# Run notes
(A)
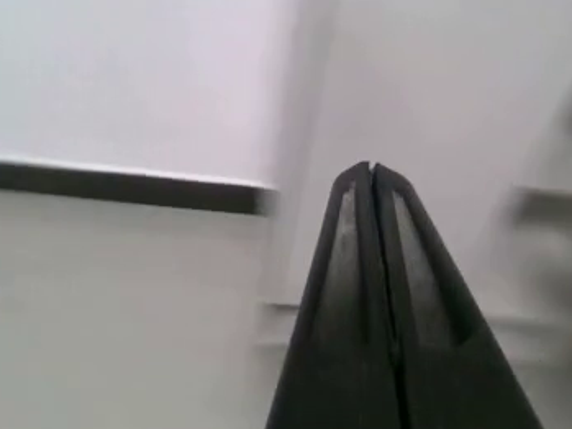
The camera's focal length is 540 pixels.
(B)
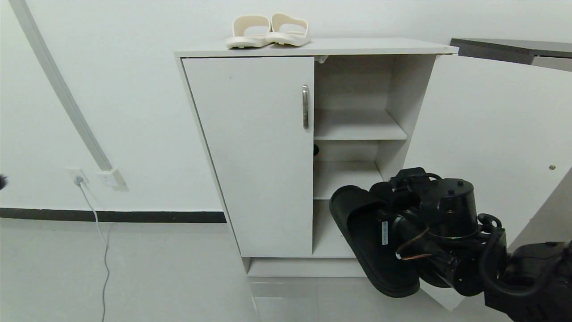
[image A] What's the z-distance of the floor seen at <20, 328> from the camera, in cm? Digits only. 91.7
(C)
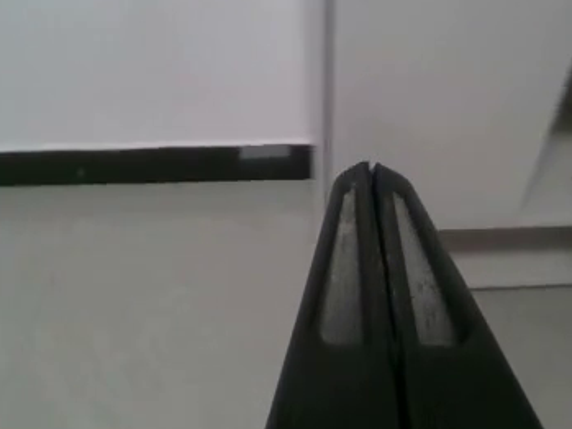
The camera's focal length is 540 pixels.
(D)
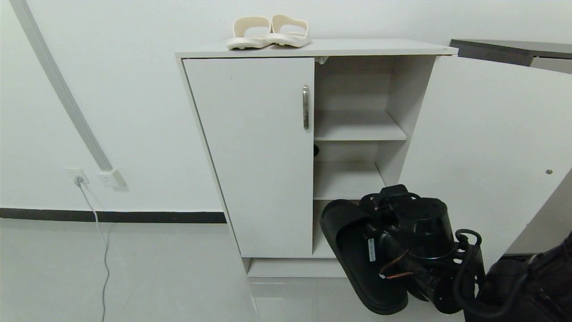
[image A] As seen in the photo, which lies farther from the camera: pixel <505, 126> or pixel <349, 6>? pixel <505, 126>
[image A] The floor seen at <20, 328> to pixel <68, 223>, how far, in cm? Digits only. 21.4
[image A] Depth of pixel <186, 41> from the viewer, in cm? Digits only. 79.7
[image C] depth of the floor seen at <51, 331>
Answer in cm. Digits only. 80.3
